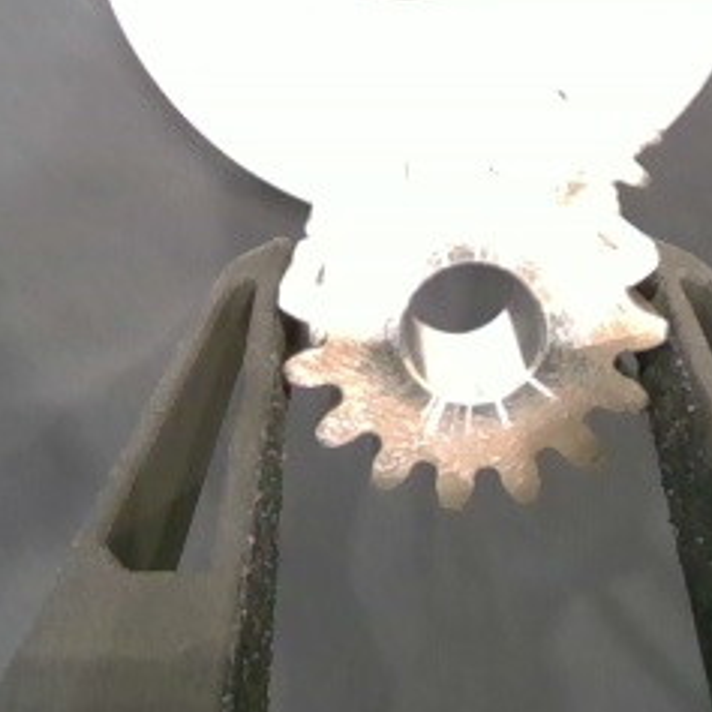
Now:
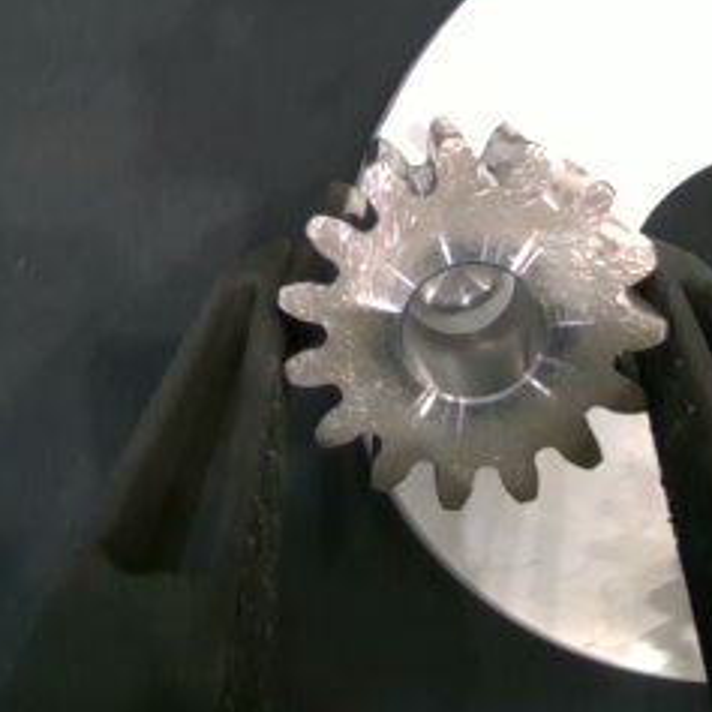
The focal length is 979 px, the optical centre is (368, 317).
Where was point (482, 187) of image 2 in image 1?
moved
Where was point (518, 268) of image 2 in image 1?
moved
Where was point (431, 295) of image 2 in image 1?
moved
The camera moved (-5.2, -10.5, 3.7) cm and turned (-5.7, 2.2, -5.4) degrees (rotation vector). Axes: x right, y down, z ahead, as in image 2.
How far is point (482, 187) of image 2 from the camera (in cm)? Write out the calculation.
Same point in image 1: it moved, so can't triangulate
Estimated depth ≈ 10.1 cm
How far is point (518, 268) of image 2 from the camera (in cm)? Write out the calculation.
Same point in image 1: it moved, so can't triangulate
Estimated depth ≈ 10.2 cm
